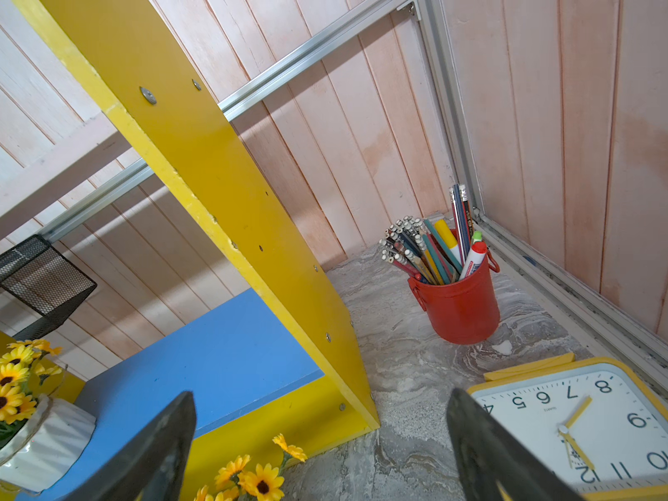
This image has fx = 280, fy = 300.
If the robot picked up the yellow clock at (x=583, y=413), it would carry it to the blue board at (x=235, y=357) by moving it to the left in the frame.
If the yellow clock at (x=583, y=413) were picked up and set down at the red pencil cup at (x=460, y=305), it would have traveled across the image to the left.
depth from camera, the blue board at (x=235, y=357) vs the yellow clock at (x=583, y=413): farther
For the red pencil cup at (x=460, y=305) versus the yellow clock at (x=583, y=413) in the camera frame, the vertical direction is up.
